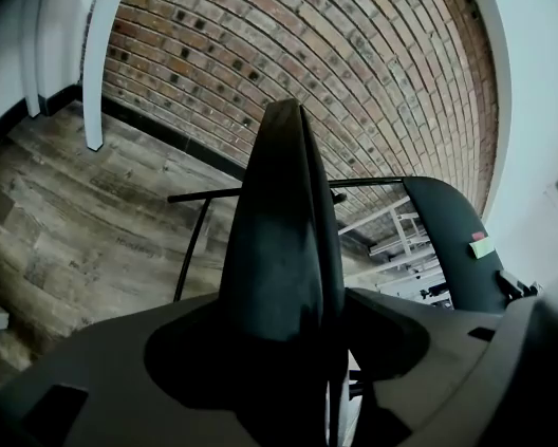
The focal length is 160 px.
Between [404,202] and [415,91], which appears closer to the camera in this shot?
[415,91]

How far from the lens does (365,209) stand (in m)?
1.073

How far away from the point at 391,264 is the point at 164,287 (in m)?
1.034

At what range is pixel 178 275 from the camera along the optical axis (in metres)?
0.494

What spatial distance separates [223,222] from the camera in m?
0.696

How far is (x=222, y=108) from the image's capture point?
53.9cm

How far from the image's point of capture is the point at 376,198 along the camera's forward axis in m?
0.964

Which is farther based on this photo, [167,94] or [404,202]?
[404,202]

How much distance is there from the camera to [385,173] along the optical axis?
0.787m

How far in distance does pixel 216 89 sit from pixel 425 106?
2.902ft

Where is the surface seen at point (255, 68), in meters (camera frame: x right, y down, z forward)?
(-0.092, -0.535, 0.413)

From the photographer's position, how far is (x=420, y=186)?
1.034 feet

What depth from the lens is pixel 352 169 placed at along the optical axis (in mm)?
781

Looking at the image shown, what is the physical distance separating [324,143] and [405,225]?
3.909ft

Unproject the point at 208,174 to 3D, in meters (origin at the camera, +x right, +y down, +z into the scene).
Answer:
(-0.351, -0.237, 0.744)

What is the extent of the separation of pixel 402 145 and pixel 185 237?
1.067m

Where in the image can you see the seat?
(281,220)

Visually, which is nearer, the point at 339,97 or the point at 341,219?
the point at 339,97
